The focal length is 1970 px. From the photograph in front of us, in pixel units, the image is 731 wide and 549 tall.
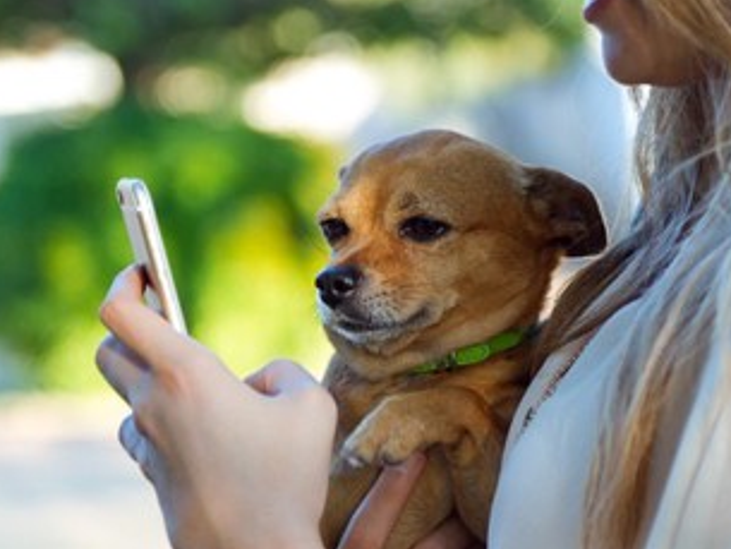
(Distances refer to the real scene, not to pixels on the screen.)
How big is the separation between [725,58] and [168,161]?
9.54 meters

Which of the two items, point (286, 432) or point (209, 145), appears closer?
point (286, 432)

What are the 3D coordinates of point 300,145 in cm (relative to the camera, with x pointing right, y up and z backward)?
(-36, 73, -1112)

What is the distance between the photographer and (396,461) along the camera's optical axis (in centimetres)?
174

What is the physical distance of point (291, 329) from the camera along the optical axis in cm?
1080

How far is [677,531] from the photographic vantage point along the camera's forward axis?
3.94ft

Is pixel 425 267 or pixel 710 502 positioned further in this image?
pixel 425 267

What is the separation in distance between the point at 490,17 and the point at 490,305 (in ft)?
32.2

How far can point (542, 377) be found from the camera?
148 centimetres

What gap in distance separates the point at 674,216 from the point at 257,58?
10578 mm

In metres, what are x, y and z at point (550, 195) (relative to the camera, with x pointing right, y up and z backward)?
(0.19, 0.08, -2.04)

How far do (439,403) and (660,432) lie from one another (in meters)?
0.54

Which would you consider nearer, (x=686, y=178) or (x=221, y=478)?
(x=221, y=478)

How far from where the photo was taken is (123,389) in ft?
4.55

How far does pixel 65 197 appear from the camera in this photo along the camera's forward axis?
35.8 feet

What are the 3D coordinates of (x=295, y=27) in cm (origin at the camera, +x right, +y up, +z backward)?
(-42, 148, -1194)

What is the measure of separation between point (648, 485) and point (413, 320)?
0.74 metres

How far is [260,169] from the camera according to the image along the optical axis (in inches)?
426

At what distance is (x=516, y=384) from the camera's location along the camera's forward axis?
1.85m

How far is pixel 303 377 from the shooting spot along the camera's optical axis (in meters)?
1.40

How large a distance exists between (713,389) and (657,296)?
14 cm

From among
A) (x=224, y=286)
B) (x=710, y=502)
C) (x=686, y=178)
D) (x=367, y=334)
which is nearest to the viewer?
(x=710, y=502)

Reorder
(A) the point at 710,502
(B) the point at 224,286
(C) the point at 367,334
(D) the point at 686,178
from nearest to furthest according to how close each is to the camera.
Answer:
(A) the point at 710,502 → (D) the point at 686,178 → (C) the point at 367,334 → (B) the point at 224,286
